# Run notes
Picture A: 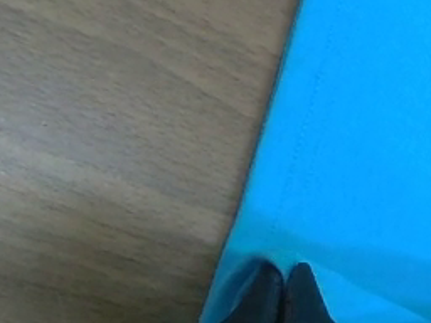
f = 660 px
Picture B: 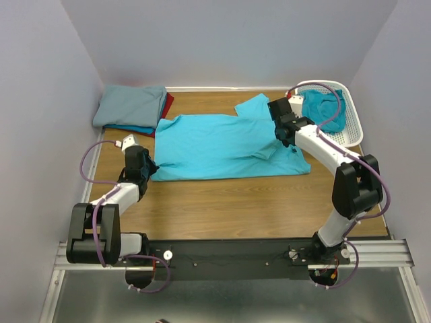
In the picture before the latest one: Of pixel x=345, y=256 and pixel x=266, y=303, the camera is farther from pixel x=345, y=256.
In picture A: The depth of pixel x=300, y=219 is 7.5 inches.
